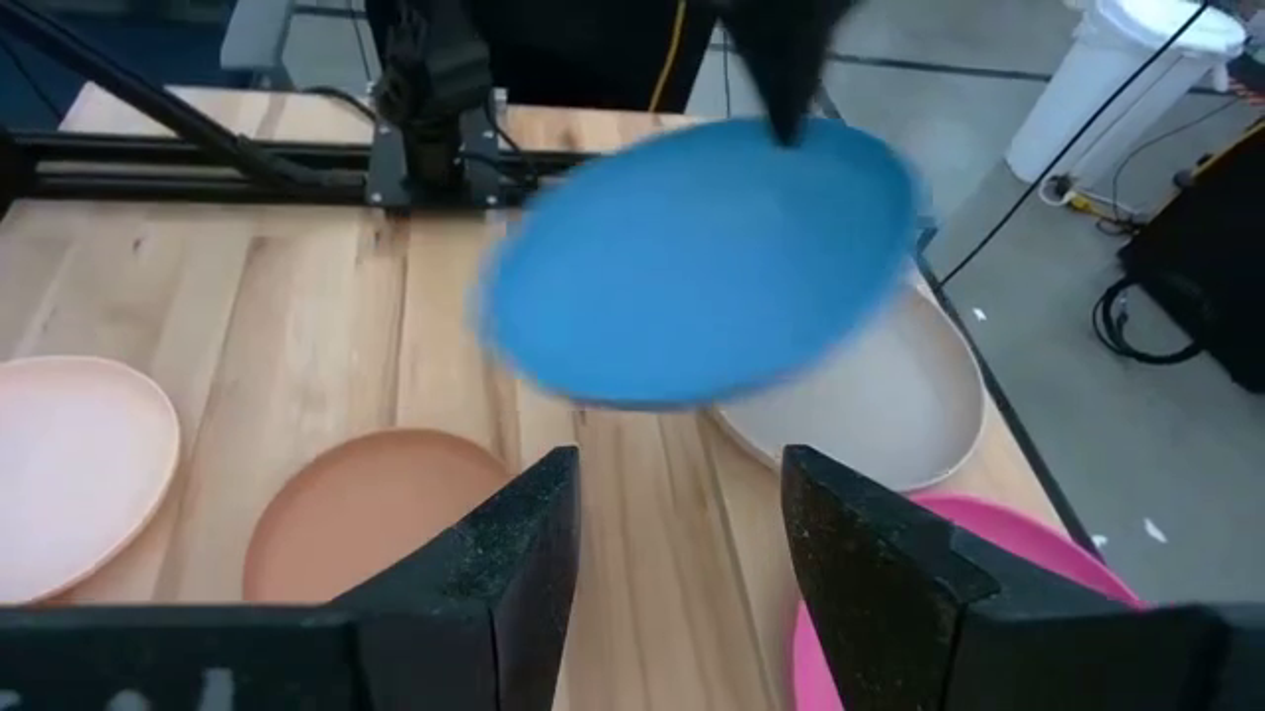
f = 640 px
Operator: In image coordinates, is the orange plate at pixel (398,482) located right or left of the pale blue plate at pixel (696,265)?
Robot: left
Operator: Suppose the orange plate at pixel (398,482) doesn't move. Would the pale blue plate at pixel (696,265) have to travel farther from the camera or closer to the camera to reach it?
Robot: farther
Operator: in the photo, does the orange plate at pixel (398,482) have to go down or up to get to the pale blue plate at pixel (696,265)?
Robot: up
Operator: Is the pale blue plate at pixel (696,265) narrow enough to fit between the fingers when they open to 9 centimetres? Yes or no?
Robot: no
